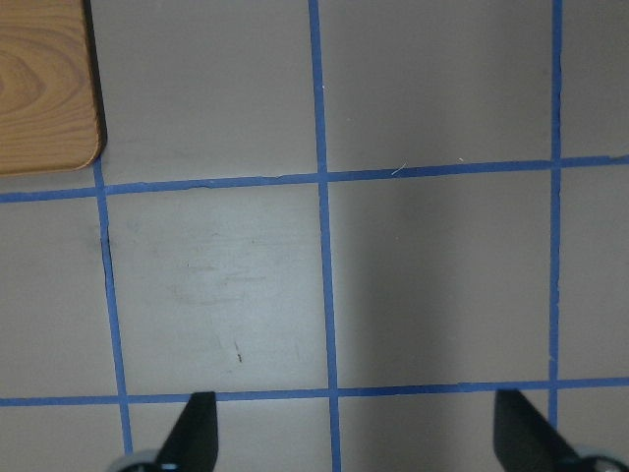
Operator: What distance separates the surface at (x=354, y=212) from the camera (meters)?
Robot: 0.482 m
Operator: Estimate the camera's range to the surface at (x=257, y=374). Report lengths in meters.
Robot: 0.509 m
Operator: Depth of the surface at (x=221, y=434) from the viewer (meters)?
Robot: 0.520 m
Operator: Can you tell how far the surface at (x=479, y=147) is from the camera (meters)?
Robot: 0.468 m
Operator: Report the depth value at the surface at (x=333, y=378). Report lengths in meters.
Robot: 0.506 m
Operator: Please tell me the depth of the surface at (x=585, y=342) as seen from the camera. Report lengths in meters.
Robot: 0.488 m
Operator: how far the surface at (x=221, y=434) from the surface at (x=585, y=342)
Report lengths in meters.
Robot: 0.415 m
Operator: Work out how far the surface at (x=233, y=292) is from the camera's viewpoint. Report lengths in meters.
Robot: 0.499 m
